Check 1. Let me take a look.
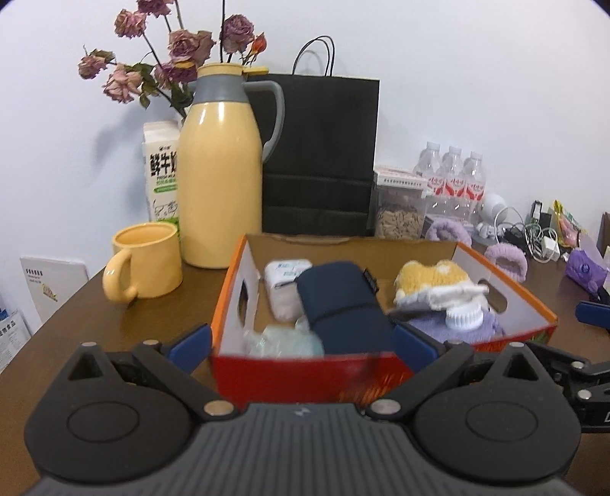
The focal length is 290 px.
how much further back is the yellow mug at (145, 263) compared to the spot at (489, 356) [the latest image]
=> About 9 inches.
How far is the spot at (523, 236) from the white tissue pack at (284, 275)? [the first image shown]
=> About 26 inches.
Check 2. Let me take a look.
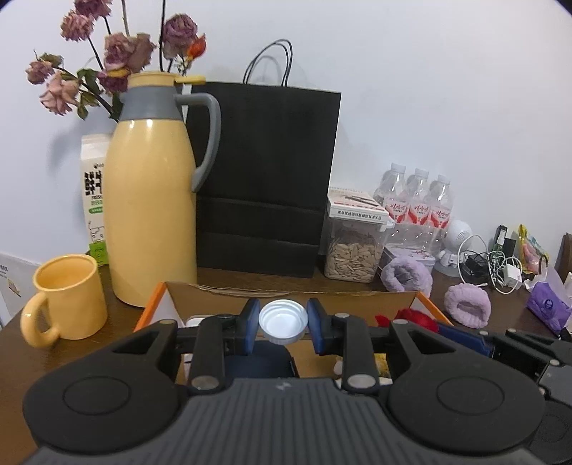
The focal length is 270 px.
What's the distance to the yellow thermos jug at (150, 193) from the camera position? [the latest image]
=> About 11 inches.
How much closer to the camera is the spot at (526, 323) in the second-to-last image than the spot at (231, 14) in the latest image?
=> 6 inches.
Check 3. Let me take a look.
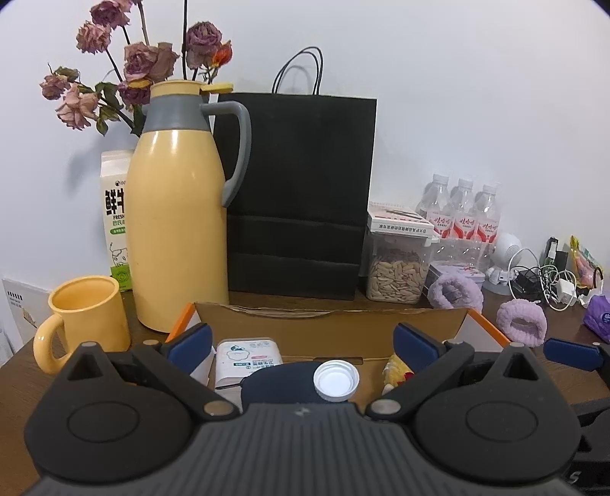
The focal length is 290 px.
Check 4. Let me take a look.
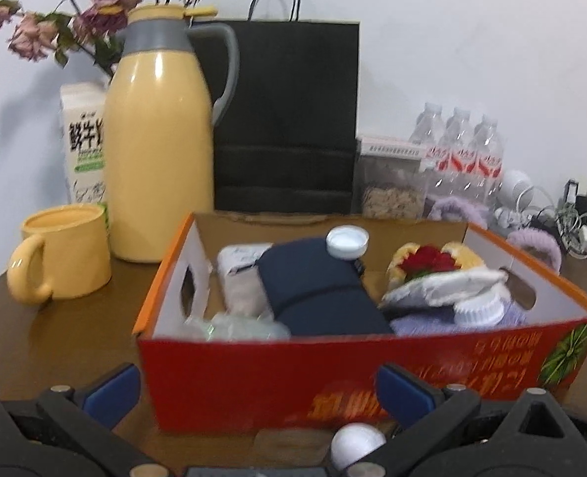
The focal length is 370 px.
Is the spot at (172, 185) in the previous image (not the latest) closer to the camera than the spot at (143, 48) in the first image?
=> Yes.
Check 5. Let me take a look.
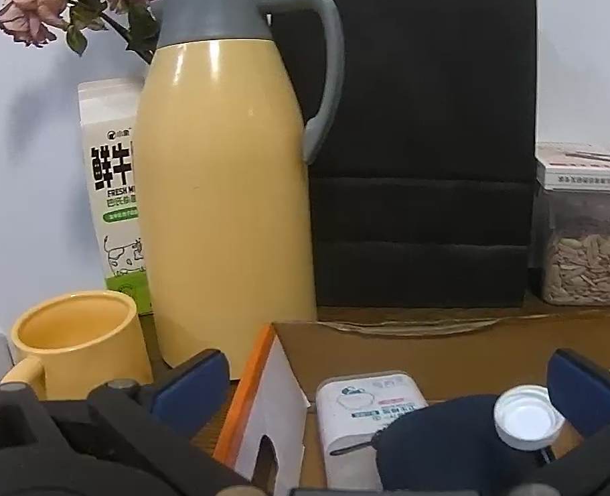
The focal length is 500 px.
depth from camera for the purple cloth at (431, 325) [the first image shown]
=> About 10 inches.
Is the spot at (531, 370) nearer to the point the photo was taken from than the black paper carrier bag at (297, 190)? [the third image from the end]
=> Yes.
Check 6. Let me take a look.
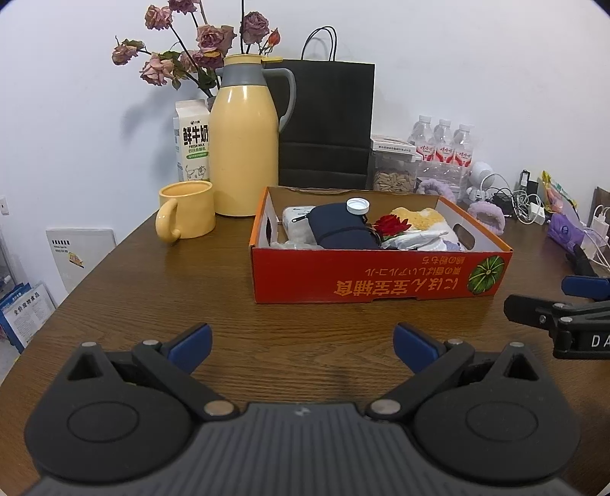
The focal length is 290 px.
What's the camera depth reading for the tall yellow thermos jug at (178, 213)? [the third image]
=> About 12 inches.
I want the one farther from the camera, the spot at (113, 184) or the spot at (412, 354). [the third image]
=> The spot at (113, 184).
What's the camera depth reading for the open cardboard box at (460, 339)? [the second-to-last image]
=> About 12 inches.
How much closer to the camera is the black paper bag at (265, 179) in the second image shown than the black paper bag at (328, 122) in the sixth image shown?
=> 6 inches.
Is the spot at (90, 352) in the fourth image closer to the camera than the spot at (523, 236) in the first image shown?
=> Yes.
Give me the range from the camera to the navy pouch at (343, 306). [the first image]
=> About 10 inches.
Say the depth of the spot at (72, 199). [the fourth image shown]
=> About 18 inches.
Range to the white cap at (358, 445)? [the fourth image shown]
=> About 7 inches.
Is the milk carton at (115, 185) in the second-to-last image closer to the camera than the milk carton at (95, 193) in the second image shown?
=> No.
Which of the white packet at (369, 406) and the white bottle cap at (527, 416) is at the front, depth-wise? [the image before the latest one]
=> The white bottle cap.
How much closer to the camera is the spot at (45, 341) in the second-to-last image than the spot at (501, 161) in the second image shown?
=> 8 inches.
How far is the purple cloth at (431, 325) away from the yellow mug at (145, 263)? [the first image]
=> About 13 inches.
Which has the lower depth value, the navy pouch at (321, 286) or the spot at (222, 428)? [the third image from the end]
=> The spot at (222, 428).
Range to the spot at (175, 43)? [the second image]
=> About 11 inches.
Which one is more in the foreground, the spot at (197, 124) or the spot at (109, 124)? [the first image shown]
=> The spot at (197, 124).
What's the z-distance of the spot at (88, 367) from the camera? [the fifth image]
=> About 11 inches.
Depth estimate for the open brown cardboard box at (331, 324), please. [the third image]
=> About 12 inches.
